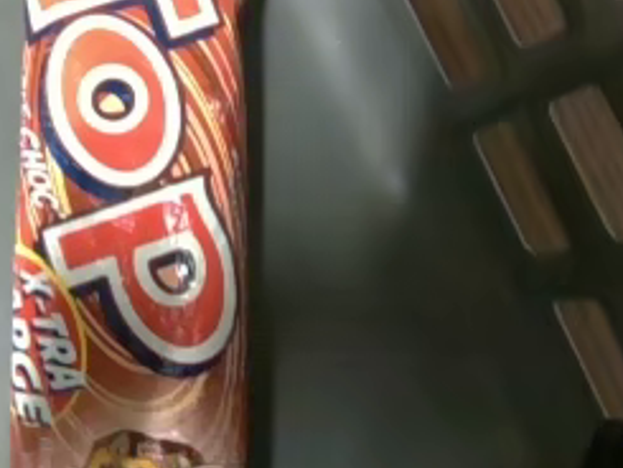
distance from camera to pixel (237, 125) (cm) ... 16
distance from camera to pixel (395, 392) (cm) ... 17
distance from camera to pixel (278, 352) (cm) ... 17
